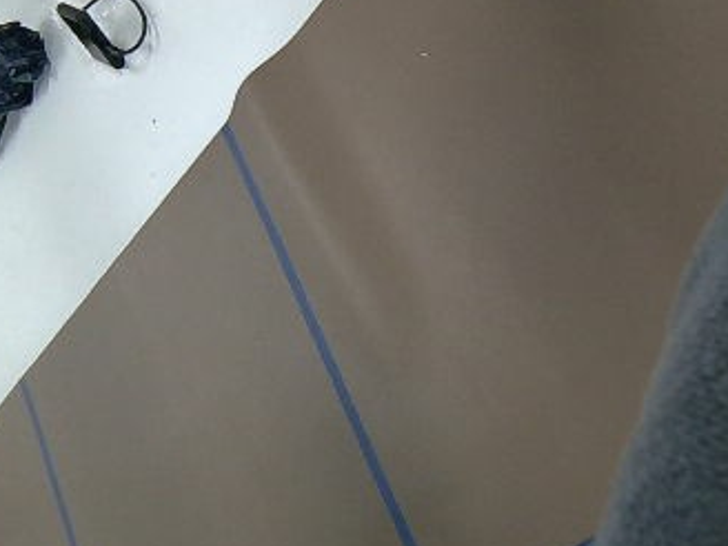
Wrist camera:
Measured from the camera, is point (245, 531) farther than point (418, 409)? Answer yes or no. Yes.
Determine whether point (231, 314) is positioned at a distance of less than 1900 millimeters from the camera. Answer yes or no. Yes.
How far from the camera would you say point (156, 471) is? 891 millimeters.
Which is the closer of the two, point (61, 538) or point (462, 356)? Point (462, 356).
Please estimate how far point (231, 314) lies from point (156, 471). 173 millimeters.
